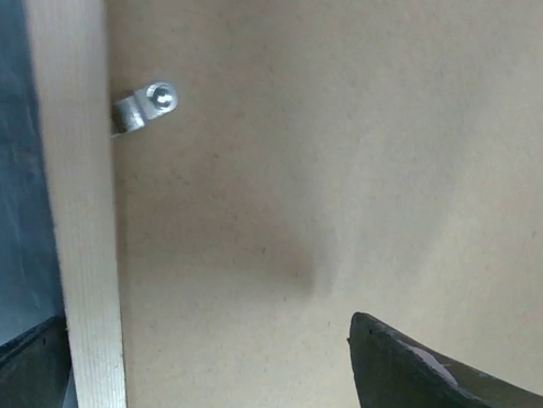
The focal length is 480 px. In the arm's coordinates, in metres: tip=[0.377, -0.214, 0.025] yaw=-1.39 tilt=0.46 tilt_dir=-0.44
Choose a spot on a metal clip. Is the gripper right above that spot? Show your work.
Metal clip: at (148, 103)
Going straight down, the gripper lands at: (203, 311)
Gap right in the picture ≈ -0.014 m
Gap up in the picture ≈ 0.067 m
Picture right, in the arm's axes = (cos(yaw), sin(yaw)) = (cos(-1.39), sin(-1.39)) = (0.180, -0.984)
Picture up, in the arm's axes = (-sin(yaw), cos(yaw)) = (0.984, 0.180)
Move = gap right × picture right + gap up × picture up = -0.014 × (0.180, -0.984) + 0.067 × (0.984, 0.180) = (0.063, 0.026) m
Goal = tip + move = (0.377, -0.214) + (0.063, 0.026) = (0.440, -0.188) m
Length of the move = √(0.063² + 0.026²) = 0.068 m
Lined up (within 0.02 m)? 0.068 ≥ 0.02, so no
